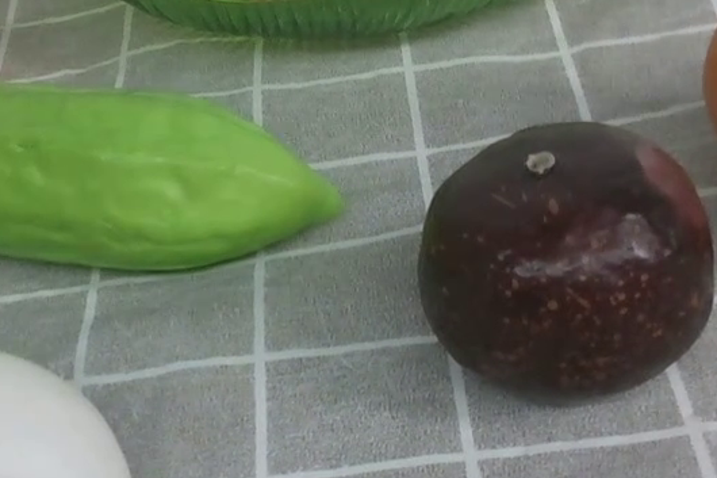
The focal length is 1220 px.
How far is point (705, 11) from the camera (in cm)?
38.3
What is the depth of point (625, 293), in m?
0.253
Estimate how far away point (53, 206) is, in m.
0.323
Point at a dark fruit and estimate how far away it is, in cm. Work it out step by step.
Position in the image: (566, 249)
Endpoints: (418, 277), (711, 248)
Span in pixels = sqrt((711 - 418)**2 + (277 - 248)**2) = 294 px
Real span ~ 6.2 cm
Distance = focal length * real span / span in pixels = 1220 * 6.2 / 294 = 25.7 cm
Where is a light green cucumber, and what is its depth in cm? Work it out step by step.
Position in the image: (115, 179)
Endpoints: (112, 268), (125, 91)
Span in pixels = sqrt((125 - 112)**2 + (268 - 91)**2) = 177 px
Real span ~ 4.7 cm
Distance = focal length * real span / span in pixels = 1220 * 4.7 / 177 = 32.4 cm
